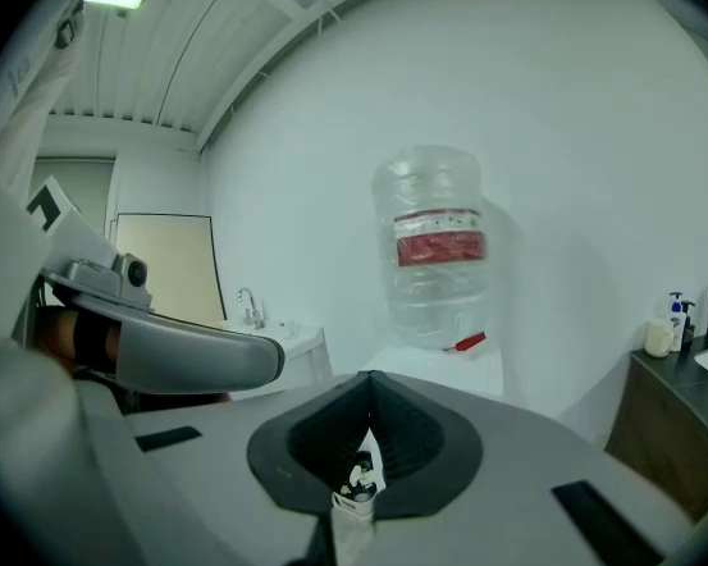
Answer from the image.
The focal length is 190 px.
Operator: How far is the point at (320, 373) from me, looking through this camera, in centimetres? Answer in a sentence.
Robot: The point at (320, 373) appears at a camera distance of 91.8 centimetres.
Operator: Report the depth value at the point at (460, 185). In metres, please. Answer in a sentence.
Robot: The range from the camera to the point at (460, 185) is 0.326 metres.
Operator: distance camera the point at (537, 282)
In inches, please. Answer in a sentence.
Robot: The estimated depth of the point at (537, 282) from the camera is 16.1 inches.
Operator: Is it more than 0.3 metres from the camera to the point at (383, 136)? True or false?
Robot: true
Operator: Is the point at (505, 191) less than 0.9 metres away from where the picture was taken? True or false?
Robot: true
